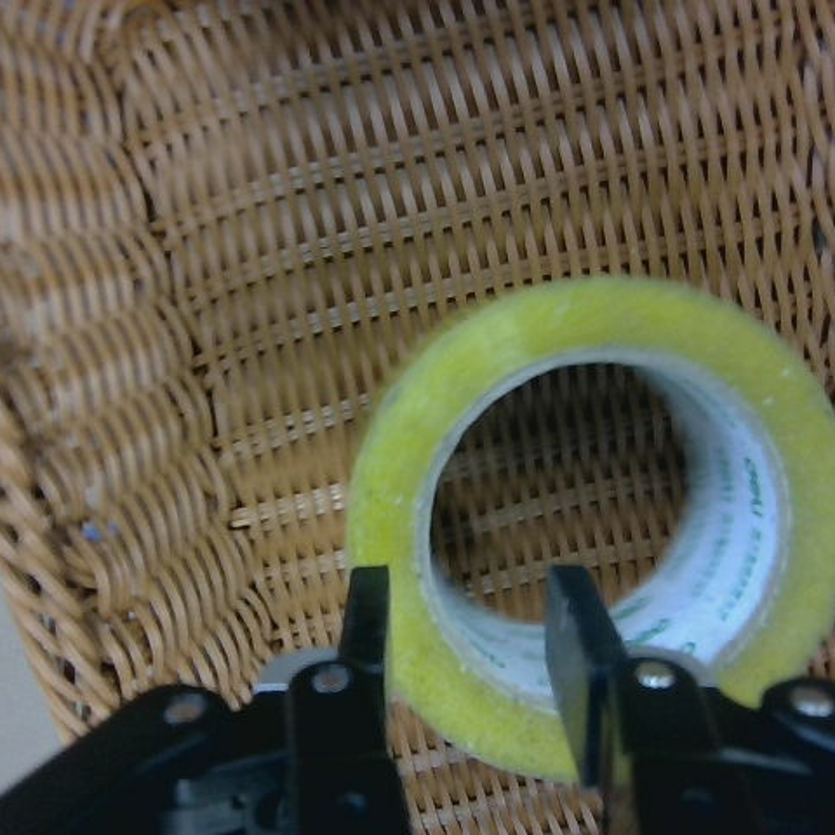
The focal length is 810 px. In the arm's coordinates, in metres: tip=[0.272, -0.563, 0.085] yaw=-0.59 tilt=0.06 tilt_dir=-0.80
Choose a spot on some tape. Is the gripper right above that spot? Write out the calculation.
Tape: at (741, 595)
Where the gripper would land: (446, 497)
Gap right in the picture ~ 0.065 m
Gap up in the picture ~ -0.011 m
Picture right, in the arm's axes = (cos(yaw), sin(yaw)) = (cos(-0.59), sin(-0.59)) = (0.831, -0.556)
Picture up, in the arm's axes = (-sin(yaw), cos(yaw)) = (0.556, 0.831)
Move = gap right * picture right + gap up * picture up = 0.065 * (0.831, -0.556) + (-0.011) * (0.556, 0.831) = (0.048, -0.045) m
Goal = tip + move = (0.272, -0.563) + (0.048, -0.045) = (0.320, -0.608) m
Length of the move = sqrt(0.048**2 + (-0.045)**2) = 0.066 m
Lined up (within 0.02 m)? 0.066 >= 0.02, so no
